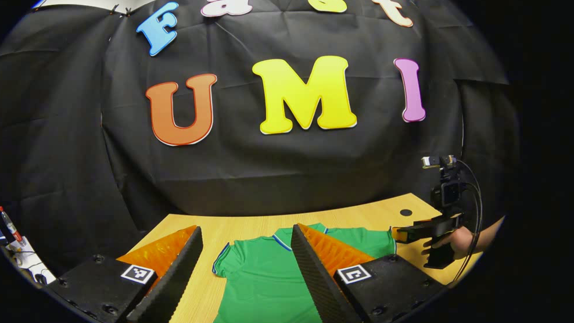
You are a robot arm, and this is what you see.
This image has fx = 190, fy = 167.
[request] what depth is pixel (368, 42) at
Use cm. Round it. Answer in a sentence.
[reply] Pixel (368, 42) has a depth from the camera of 55cm.
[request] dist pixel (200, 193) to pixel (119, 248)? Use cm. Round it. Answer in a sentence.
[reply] Measured point to point, pixel (200, 193) and pixel (119, 248) are 56cm apart.
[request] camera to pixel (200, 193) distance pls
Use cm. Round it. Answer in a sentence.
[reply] Seen from the camera, pixel (200, 193) lies at a depth of 66cm.
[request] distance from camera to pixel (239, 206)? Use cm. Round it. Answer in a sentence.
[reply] In this image, the depth of pixel (239, 206) is roughly 69cm.
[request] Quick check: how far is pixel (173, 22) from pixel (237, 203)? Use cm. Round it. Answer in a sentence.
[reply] As the crow flies, pixel (173, 22) to pixel (237, 203) is 98cm.
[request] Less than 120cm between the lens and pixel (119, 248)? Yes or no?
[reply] yes
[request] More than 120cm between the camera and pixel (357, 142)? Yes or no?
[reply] no
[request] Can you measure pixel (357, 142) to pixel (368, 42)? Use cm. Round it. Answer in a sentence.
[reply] The vector from pixel (357, 142) to pixel (368, 42) has a length of 47cm.
